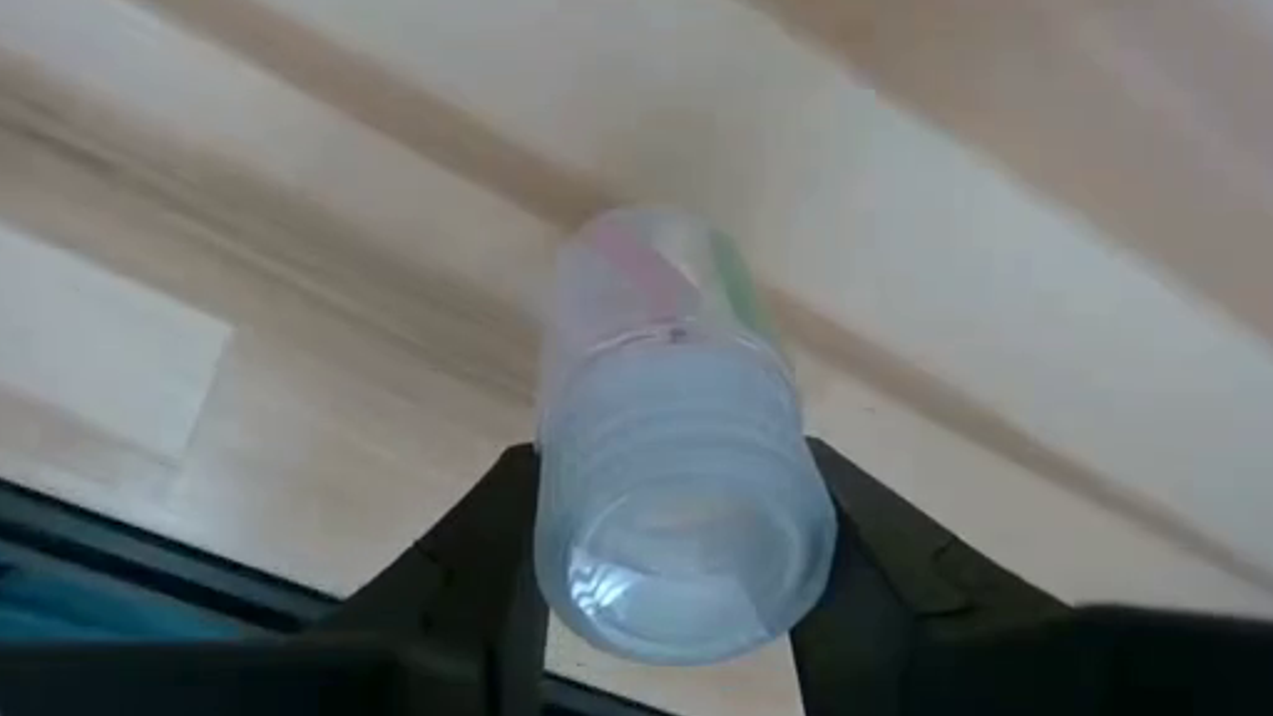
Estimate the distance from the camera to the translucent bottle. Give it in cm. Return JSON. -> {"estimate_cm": 8.2}
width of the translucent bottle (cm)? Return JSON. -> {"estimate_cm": 2.9}
